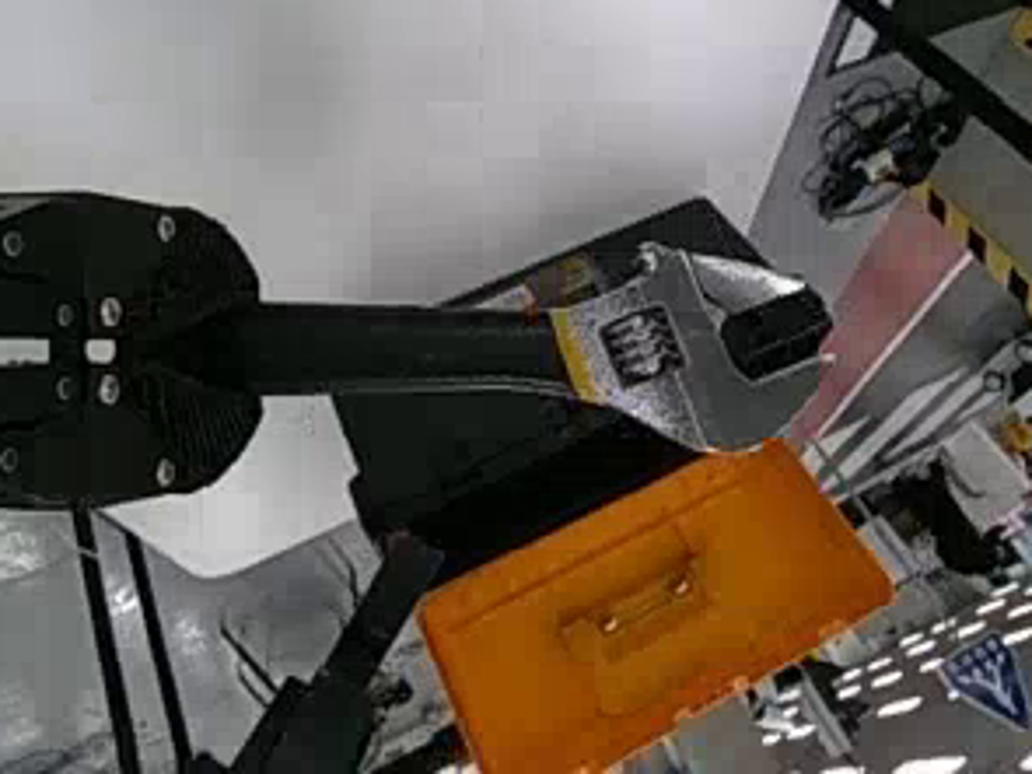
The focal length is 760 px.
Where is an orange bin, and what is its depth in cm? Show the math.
Position in the image: (683, 590)
Opposite edges: (455, 712), (839, 519)
Span in the image = sqrt((839 - 455)**2 + (712 - 519)**2) = 430 px
Physical span ~ 36.4 cm
Distance from the camera = focal length * physical span / span in the image = 760 * 36.4 / 430 = 64.3 cm
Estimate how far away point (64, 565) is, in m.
2.115
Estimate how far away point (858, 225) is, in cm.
270.5
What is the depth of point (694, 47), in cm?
46.7
